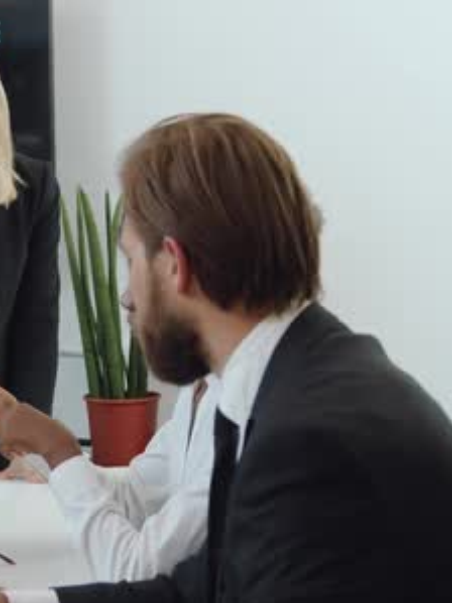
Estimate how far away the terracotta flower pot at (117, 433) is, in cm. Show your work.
Edge pixels: (87, 418), (157, 418)
True size ~ 19.9 cm
Apparent size = 157 - 87 = 70 px
Focal length ~ 1200 px
Distance = focal length * true size / apparent size = 1200 * 19.9 / 70 = 341.1 cm
